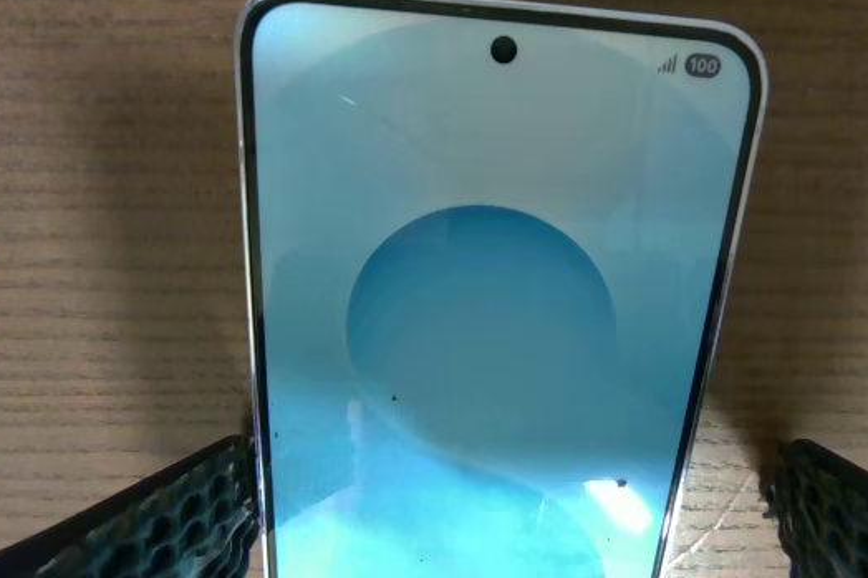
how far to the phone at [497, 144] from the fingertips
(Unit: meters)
0.057
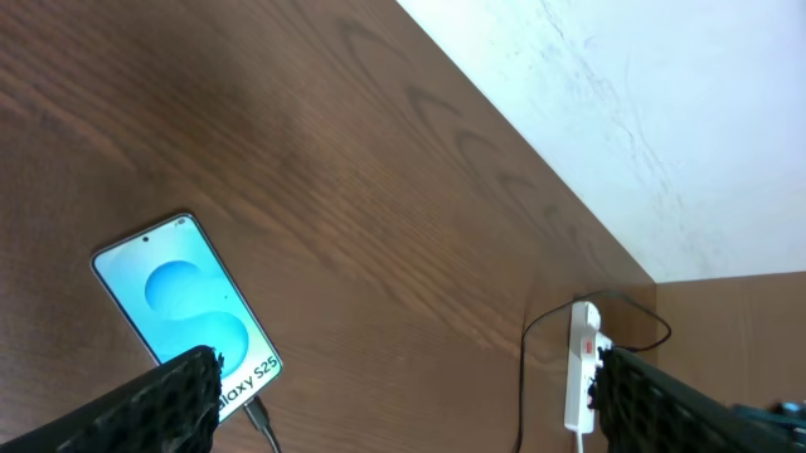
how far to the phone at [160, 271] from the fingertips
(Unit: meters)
0.248
